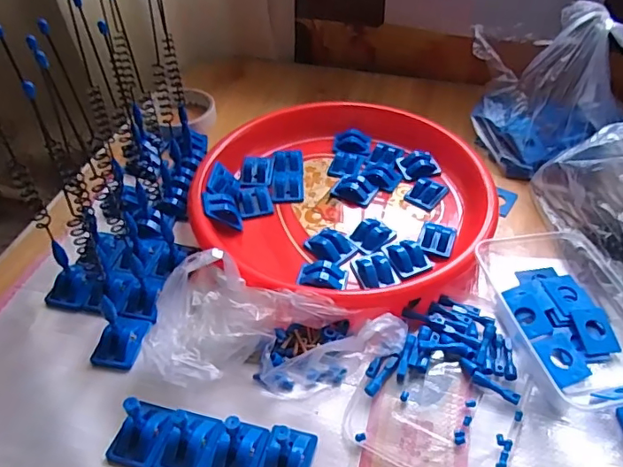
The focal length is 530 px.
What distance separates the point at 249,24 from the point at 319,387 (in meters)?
0.554

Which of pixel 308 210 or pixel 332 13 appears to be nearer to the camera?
pixel 308 210

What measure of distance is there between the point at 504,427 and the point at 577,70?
0.376 metres

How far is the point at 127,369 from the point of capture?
0.428 m

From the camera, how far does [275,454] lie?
360 millimetres

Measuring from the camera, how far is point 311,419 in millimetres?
393

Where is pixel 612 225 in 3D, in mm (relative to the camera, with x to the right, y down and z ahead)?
(277, -8, 468)

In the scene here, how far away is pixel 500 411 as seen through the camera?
38.8 centimetres

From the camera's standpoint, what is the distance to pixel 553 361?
41.1 cm

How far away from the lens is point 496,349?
418 mm

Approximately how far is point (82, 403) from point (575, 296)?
1.345ft

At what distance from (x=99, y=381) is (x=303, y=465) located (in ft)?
0.572

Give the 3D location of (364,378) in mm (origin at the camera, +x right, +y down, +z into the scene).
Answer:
(41, 113, 410)

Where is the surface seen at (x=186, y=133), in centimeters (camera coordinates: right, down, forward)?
(-13.7, -11.0, 59.5)

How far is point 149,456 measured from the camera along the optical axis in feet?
1.214

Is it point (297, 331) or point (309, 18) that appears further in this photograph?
point (309, 18)

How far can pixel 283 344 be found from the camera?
42.9 cm

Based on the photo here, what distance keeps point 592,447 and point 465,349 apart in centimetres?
11.1

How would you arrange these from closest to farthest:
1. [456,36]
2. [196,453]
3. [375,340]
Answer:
[196,453]
[375,340]
[456,36]

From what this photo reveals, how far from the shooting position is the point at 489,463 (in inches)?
14.11

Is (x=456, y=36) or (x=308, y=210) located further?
(x=456, y=36)

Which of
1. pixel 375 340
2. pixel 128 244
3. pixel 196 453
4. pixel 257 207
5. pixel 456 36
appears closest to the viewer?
pixel 196 453

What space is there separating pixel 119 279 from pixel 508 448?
13.56 inches
